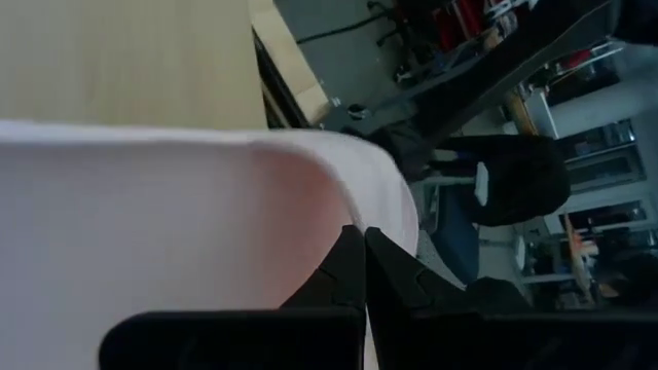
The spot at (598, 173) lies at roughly three hundred seventy-six centimetres from the camera.
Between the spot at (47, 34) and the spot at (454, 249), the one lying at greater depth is the spot at (454, 249).
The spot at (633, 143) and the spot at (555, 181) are two hundred ninety-two centimetres apart.
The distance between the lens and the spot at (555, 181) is one hundred seventy-one centimetres.
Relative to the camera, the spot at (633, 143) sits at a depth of three hundred sixty-two centimetres.
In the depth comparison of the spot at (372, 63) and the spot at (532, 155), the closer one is the spot at (532, 155).
